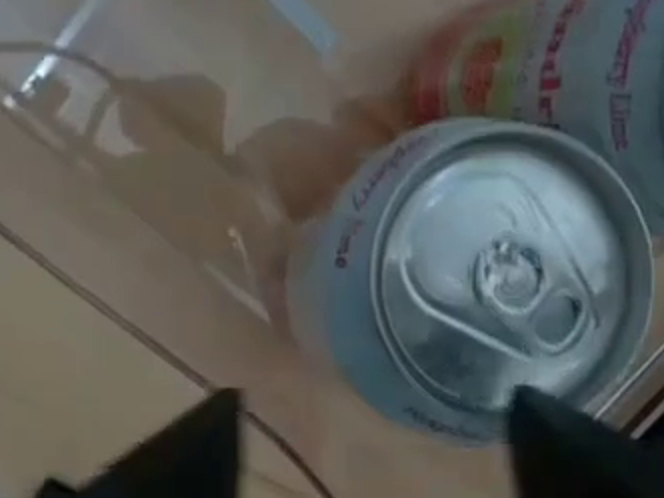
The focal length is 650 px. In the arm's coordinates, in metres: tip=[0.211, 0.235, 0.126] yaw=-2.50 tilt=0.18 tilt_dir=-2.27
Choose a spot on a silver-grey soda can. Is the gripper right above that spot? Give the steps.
Silver-grey soda can: at (471, 265)
Spot straight below the gripper: (357, 385)
Gap right in the picture ≈ 0.020 m
Gap up in the picture ≈ 0.021 m
Picture right, in the arm's axes = (cos(yaw), sin(yaw)) = (cos(-2.50), sin(-2.50)) = (-0.801, -0.598)
Picture up, in the arm's axes = (-sin(yaw), cos(yaw)) = (0.598, -0.801)
Move = gap right × picture right + gap up × picture up = 0.020 × (-0.801, -0.598) + 0.021 × (0.598, -0.801) = (-0.003, -0.029) m
New position = tip + move = (0.211, 0.235) + (-0.003, -0.029) = (0.208, 0.206) m
Length of the move = √((-0.003)² + (-0.029)²) = 0.029 m
Lined up (within 0.02 m)? 0.029 ≥ 0.02, so no
